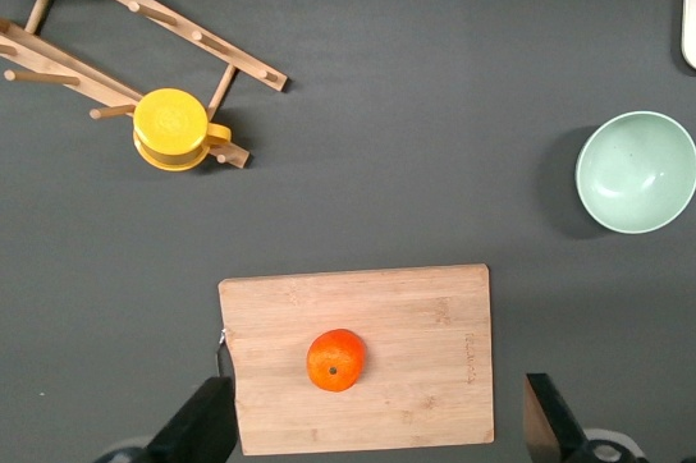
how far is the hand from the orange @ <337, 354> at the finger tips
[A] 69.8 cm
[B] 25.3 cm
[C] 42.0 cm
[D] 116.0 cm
C
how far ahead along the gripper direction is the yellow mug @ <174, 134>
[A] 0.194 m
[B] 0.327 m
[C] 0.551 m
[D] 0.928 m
B
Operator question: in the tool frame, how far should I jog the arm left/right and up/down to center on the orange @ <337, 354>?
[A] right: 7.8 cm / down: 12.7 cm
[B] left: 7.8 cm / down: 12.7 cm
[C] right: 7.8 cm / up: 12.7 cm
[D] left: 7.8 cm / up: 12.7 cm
B
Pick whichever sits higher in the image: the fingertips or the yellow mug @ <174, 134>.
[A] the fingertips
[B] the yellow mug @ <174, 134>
B
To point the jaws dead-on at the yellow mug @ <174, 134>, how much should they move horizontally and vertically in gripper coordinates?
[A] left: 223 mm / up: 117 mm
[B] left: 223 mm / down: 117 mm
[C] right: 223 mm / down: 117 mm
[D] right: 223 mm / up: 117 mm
A
